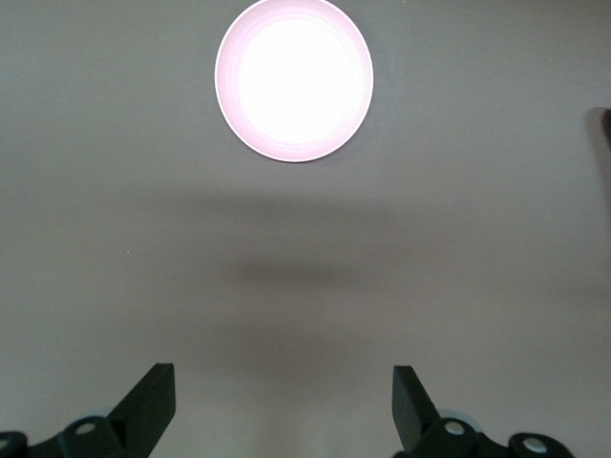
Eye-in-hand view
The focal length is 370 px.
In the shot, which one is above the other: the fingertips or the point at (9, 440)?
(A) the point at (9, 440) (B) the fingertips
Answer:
(B)
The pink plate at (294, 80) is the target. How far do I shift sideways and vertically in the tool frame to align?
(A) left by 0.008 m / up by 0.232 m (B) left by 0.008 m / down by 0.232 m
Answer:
(A)
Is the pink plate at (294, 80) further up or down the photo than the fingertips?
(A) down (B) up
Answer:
(B)
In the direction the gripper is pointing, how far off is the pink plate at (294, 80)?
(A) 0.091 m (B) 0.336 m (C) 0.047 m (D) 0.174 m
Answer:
(B)
